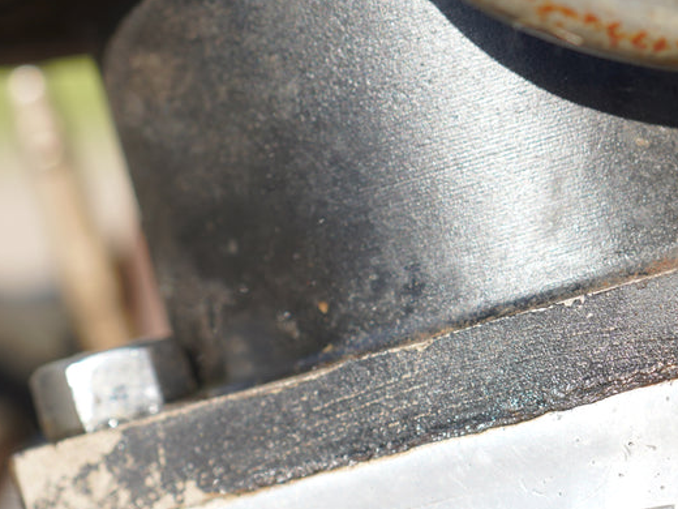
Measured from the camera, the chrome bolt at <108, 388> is 22.4 centimetres away.
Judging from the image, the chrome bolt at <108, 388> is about 2.0 centimetres long.
